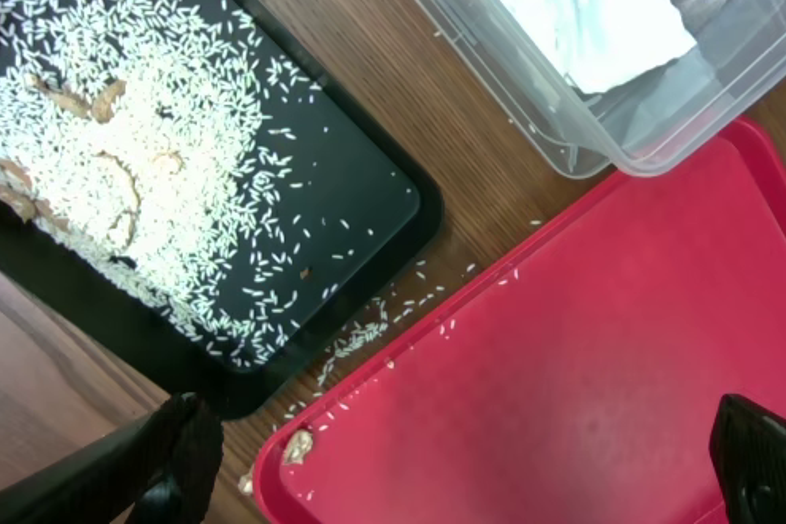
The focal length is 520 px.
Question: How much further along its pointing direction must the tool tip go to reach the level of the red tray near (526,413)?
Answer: 20.4 cm forward.

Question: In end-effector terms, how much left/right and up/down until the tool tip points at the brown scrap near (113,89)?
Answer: 19.0 cm to the left and 2.3 cm up should do it.

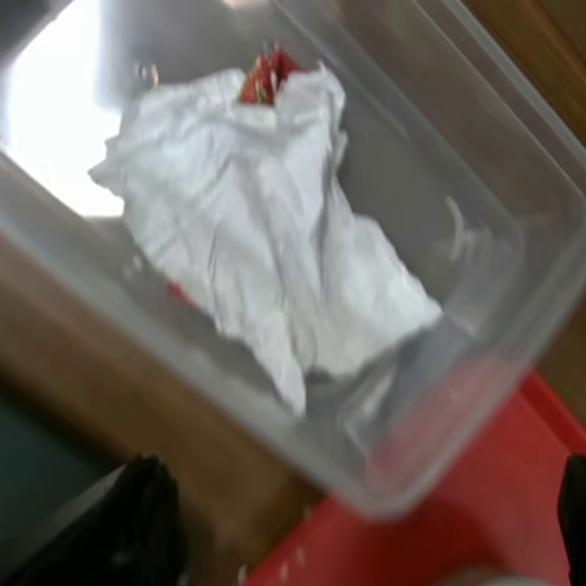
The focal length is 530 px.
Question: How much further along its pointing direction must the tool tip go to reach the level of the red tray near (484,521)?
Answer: 17.5 cm forward.

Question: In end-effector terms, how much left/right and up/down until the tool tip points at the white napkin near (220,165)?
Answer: 7.5 cm to the left and 1.3 cm up should do it.

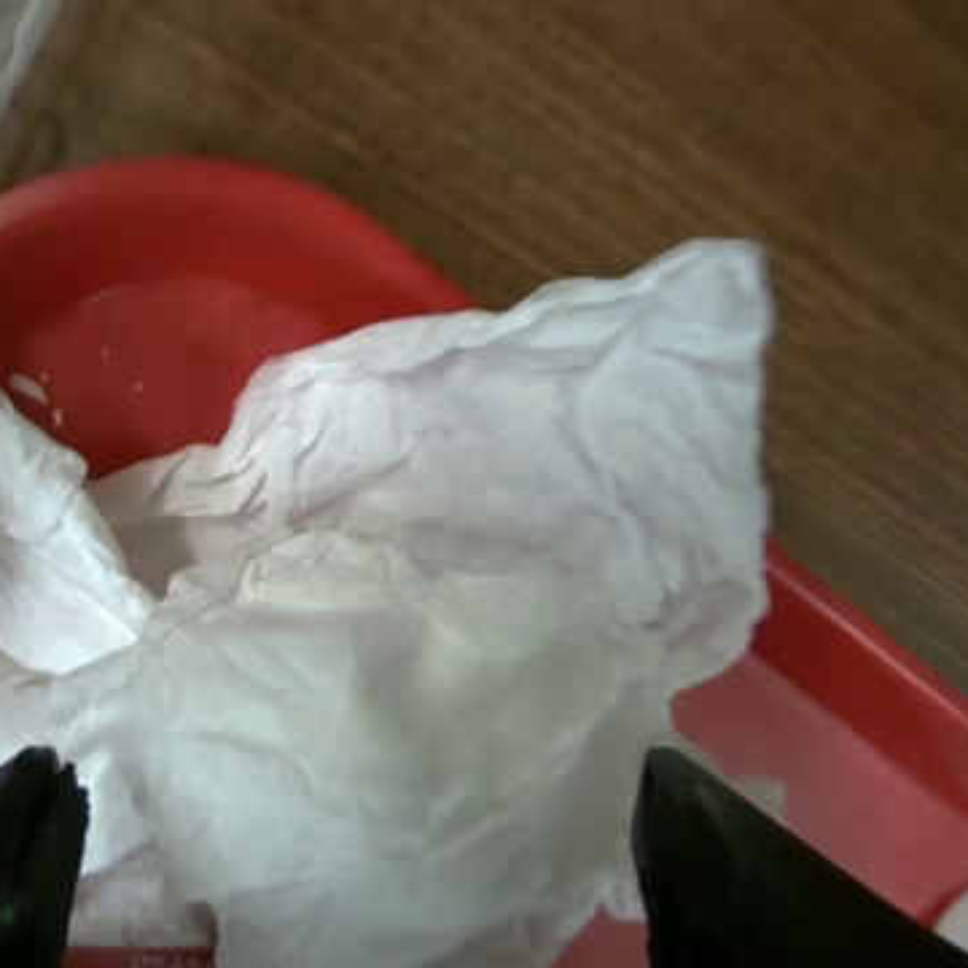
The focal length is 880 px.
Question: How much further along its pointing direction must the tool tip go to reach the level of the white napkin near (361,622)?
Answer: 2.4 cm forward.

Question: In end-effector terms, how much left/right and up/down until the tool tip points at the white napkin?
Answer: 0.1 cm to the right and 0.6 cm up should do it.

